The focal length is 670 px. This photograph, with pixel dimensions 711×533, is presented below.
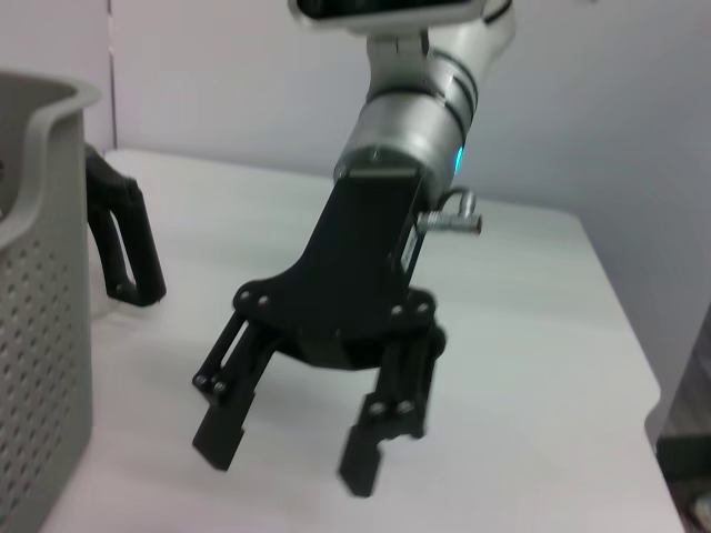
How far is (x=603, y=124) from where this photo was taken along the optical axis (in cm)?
77.5

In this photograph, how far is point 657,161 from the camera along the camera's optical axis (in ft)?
2.58

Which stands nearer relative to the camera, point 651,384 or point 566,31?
point 651,384

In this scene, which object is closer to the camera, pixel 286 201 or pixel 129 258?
pixel 129 258

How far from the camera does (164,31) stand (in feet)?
2.56

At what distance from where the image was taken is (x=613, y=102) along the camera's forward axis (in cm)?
76.4

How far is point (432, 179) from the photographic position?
13.29 inches

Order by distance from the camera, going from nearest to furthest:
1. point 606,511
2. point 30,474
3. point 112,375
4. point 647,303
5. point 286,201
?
point 30,474 < point 606,511 < point 112,375 < point 286,201 < point 647,303

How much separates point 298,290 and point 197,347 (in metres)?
0.19

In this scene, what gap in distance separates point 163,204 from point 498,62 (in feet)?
1.30

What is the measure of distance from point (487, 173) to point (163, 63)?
0.40 meters

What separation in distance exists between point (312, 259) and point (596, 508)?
207 millimetres

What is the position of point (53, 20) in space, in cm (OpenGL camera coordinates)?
(-29.2, 25.0, -68.1)

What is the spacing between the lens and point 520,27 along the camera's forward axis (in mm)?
742

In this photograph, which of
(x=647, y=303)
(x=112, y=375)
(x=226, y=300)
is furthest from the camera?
(x=647, y=303)

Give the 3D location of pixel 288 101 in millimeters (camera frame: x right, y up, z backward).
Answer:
(-70, 201, -804)

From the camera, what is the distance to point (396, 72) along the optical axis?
0.36 meters

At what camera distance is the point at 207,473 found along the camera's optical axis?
1.174 ft

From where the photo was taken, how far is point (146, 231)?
1.459 feet

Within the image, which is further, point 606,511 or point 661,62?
point 661,62

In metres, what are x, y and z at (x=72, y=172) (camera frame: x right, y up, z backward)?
(-0.118, 0.042, -0.294)

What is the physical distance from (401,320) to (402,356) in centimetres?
1.5

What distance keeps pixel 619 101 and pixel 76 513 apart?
0.69m
